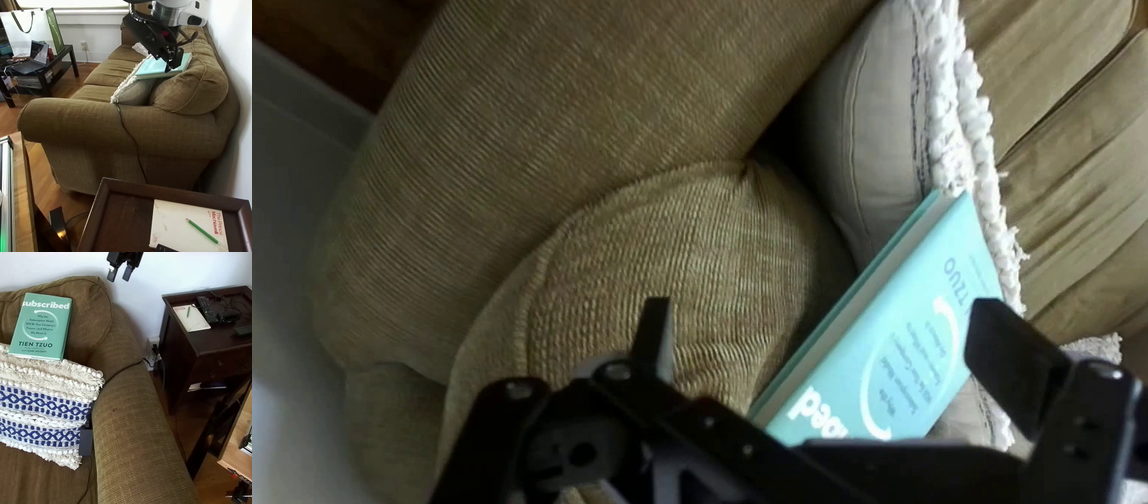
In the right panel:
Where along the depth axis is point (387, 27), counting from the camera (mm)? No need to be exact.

848 millimeters

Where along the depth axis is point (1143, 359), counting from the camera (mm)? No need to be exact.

1492 millimeters

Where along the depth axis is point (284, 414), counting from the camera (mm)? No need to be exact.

385 millimeters

